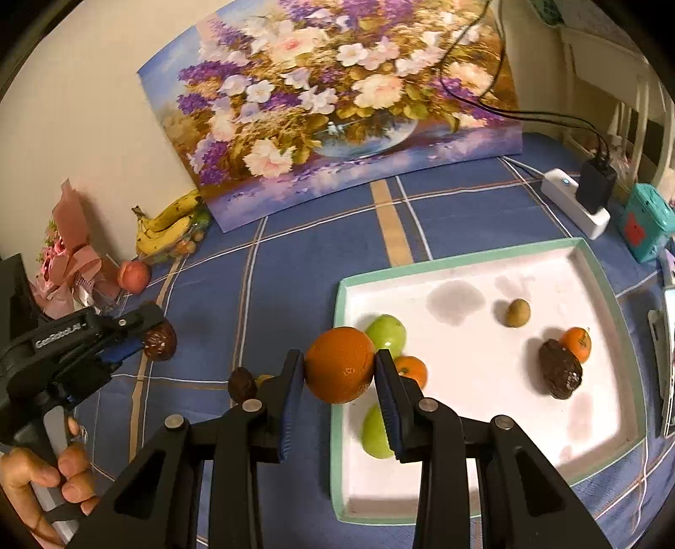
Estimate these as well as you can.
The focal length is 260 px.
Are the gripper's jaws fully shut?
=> No, they are partly open around a fruit.
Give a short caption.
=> Gripper holding fruit above a table with a tray
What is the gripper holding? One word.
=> Orange
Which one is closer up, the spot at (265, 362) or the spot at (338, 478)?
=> The spot at (338, 478) sits closer.
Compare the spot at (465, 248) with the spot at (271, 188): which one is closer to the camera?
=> Looks like the spot at (465, 248).
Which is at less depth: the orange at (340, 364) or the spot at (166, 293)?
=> The orange at (340, 364) is nearer the lens.
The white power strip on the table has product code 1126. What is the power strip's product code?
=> 1126
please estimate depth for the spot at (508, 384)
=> Roughly 0.179 metres from the viewpoint.
